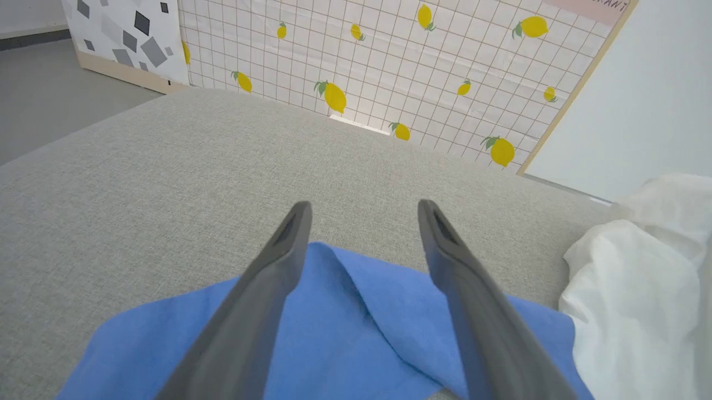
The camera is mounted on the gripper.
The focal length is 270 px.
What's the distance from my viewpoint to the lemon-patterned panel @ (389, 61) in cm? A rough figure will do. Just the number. 84
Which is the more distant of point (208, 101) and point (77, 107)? point (77, 107)
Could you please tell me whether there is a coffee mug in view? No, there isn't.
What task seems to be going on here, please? Probably picking up or folding cloth.
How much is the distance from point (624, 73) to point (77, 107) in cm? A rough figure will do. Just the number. 187
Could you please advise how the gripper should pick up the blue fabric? Pinch a raised fold and lift gently.
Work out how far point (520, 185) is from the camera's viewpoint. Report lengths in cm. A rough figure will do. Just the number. 40
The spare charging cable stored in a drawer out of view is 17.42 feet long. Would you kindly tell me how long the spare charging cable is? 17.42 feet
